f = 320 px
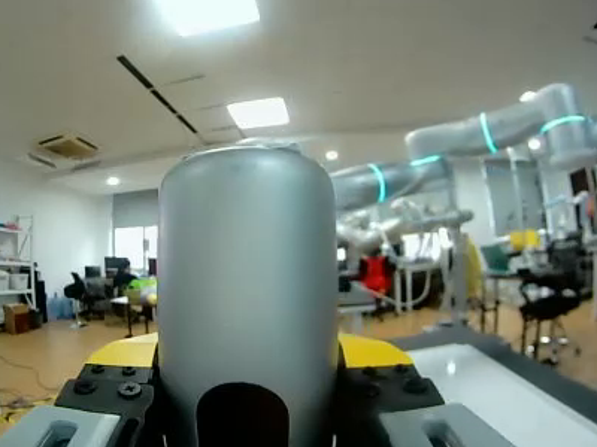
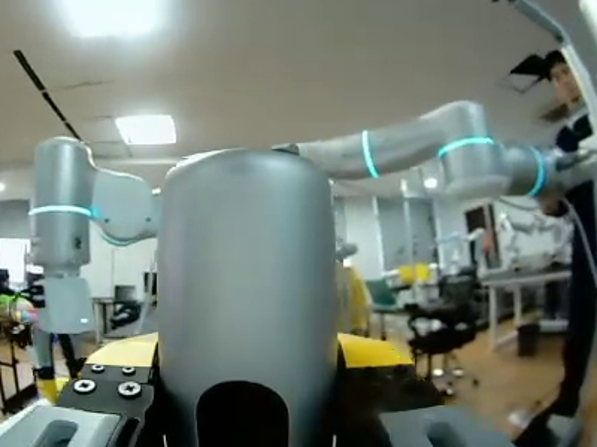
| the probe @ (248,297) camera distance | 0.08 m |
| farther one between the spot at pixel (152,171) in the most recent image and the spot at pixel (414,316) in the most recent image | the spot at pixel (152,171) in the most recent image |
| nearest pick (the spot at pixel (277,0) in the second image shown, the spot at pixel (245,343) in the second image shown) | the spot at pixel (245,343) in the second image shown |
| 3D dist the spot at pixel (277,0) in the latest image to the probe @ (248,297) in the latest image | 2.12 m |
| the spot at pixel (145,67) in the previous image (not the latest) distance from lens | 2.20 m |
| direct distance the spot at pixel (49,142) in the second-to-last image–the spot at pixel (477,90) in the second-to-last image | 5.36 m |
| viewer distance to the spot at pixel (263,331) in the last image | 0.07 m |
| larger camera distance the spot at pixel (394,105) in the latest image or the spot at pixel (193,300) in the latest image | the spot at pixel (394,105) in the latest image |
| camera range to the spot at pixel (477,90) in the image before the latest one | 3.04 m |
